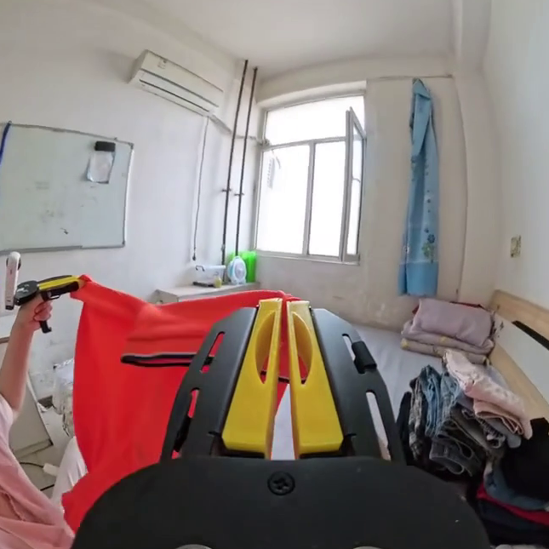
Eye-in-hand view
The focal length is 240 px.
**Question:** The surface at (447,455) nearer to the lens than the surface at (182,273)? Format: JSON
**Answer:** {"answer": true}

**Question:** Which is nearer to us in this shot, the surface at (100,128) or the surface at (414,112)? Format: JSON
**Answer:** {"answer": "surface at (100,128)"}

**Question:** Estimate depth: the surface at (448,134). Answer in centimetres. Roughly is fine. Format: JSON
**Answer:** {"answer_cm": 189}

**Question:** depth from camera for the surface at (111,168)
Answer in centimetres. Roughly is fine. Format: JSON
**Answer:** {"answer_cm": 180}

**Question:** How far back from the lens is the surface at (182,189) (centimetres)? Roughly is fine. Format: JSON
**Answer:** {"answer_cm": 247}

